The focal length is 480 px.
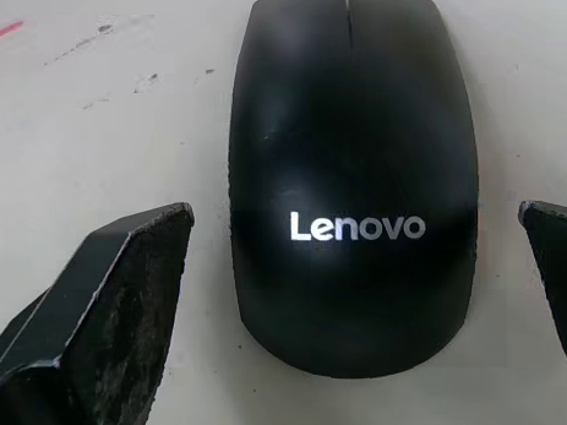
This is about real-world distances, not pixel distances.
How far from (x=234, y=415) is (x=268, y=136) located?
0.193 feet

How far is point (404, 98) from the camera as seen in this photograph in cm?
10.4

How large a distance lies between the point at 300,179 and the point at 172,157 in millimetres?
51

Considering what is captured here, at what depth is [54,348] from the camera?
0.187ft

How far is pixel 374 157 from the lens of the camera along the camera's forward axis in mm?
97

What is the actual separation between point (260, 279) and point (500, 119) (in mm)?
81

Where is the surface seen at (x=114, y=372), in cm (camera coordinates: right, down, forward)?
(-2.2, 2.1, 6.5)

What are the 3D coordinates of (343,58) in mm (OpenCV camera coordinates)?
(14, -36, 110)

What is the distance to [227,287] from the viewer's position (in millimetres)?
116

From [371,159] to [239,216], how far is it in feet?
0.10

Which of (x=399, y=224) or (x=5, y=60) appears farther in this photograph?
(x=5, y=60)

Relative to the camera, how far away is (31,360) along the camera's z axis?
0.06 m

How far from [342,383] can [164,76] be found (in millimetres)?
102

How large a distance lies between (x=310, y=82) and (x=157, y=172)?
5.1cm

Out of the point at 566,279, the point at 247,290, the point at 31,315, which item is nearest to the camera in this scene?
the point at 31,315

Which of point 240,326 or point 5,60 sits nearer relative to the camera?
point 240,326

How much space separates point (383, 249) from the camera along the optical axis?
0.306ft

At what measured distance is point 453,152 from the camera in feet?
0.34

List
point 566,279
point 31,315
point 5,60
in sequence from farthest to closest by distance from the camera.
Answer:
point 5,60
point 566,279
point 31,315

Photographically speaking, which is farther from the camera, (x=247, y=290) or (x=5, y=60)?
(x=5, y=60)

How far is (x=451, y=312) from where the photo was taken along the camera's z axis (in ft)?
0.33

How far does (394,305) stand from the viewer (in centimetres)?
9.5

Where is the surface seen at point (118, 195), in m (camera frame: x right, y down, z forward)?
(-0.044, -0.005, 0.131)
